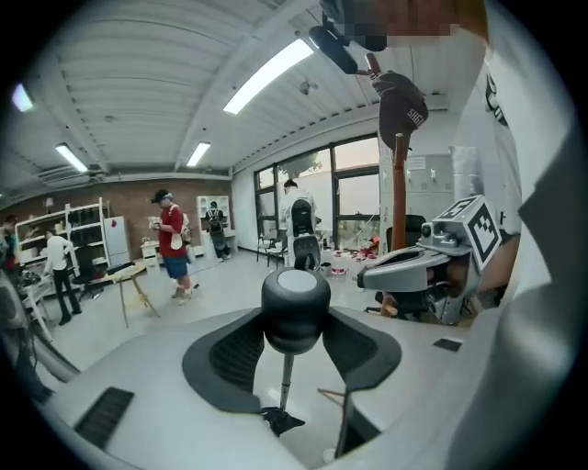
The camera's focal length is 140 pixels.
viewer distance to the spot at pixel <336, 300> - 1897 mm
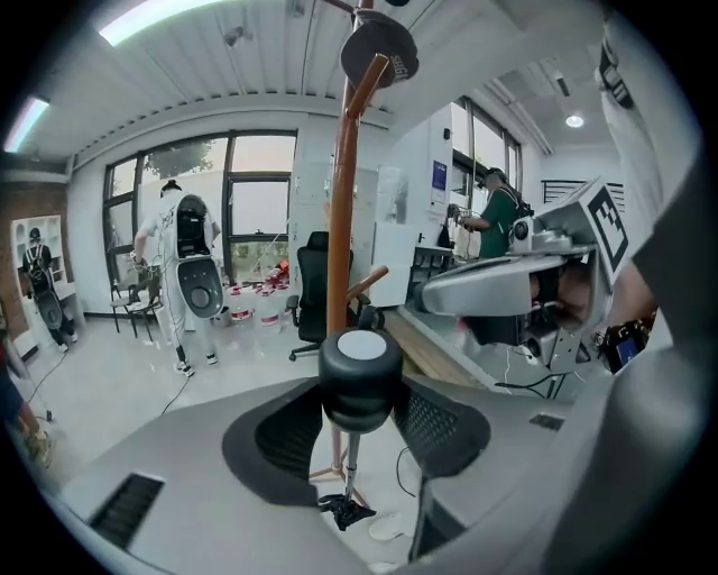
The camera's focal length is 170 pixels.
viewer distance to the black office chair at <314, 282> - 1586 mm
